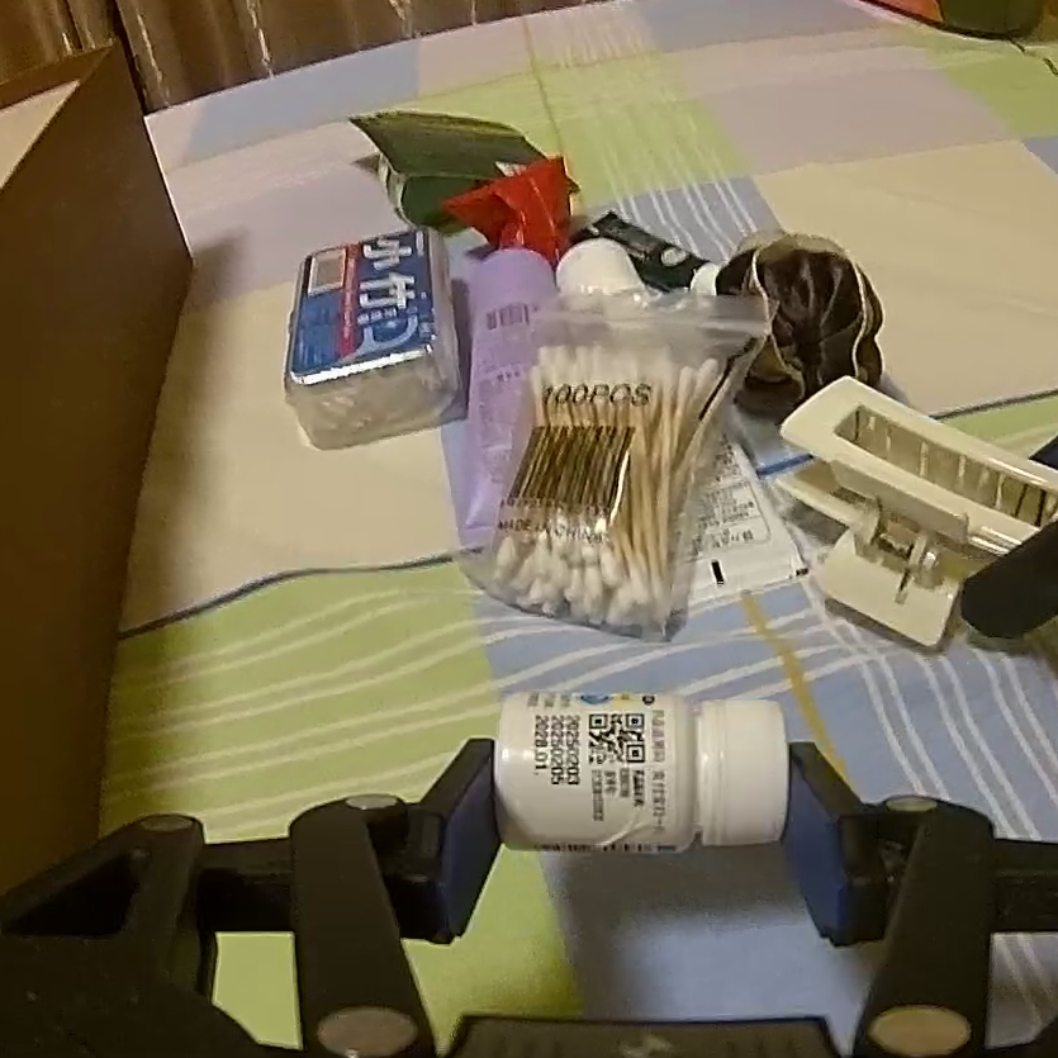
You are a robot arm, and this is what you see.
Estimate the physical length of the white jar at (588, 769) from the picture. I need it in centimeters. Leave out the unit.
4.5
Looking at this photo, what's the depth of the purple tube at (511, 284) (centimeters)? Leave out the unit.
30.7
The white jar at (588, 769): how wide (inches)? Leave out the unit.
1.0
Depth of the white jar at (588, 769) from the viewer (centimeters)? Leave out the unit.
14.0
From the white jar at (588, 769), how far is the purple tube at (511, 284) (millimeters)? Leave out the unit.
208
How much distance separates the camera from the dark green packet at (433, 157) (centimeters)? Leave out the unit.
37.3
